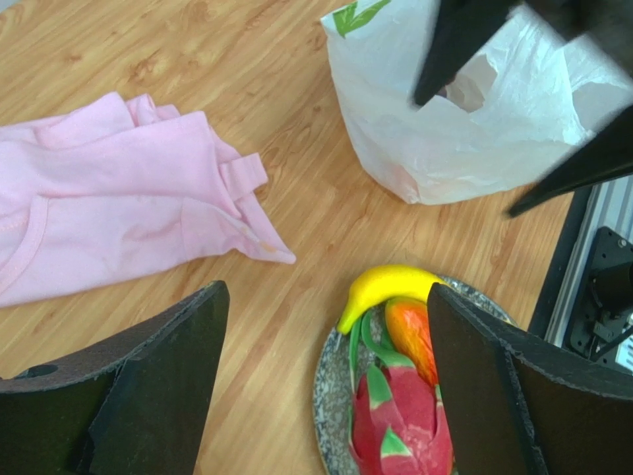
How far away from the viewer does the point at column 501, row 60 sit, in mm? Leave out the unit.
340
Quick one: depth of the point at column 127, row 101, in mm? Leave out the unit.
464
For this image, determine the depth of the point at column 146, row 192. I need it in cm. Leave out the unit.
42.8
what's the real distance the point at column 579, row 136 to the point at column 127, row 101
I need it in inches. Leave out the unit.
17.6
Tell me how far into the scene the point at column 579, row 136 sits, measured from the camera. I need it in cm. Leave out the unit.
36.2
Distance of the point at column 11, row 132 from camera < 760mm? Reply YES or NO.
YES
